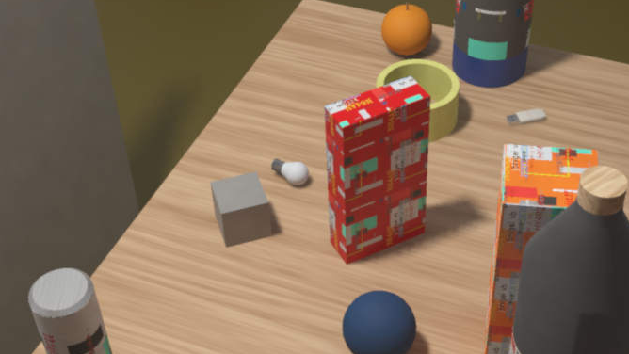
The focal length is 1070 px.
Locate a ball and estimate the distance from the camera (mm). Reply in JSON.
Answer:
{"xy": [379, 328], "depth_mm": 926}

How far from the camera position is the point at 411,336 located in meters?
0.942

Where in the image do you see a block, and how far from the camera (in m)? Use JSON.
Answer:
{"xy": [241, 209], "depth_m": 1.057}

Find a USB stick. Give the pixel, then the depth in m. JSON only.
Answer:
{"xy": [526, 117], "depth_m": 1.206}

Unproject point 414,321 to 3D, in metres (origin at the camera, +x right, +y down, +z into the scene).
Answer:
(0.089, 0.128, 0.949)

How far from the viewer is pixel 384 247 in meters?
1.072

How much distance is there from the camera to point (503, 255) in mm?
852

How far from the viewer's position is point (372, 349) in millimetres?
931

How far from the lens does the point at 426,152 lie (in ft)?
3.326

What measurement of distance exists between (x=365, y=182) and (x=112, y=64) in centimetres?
148.1

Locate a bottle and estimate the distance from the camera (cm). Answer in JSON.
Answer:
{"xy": [577, 313], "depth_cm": 71.0}

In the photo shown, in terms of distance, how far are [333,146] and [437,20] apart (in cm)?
152.9

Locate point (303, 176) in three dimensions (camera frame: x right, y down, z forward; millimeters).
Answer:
(-11, 0, 1135)

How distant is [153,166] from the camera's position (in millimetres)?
2118

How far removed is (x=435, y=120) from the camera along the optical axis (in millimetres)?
1172

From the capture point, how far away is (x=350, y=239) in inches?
40.96

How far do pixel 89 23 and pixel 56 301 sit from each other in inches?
32.16
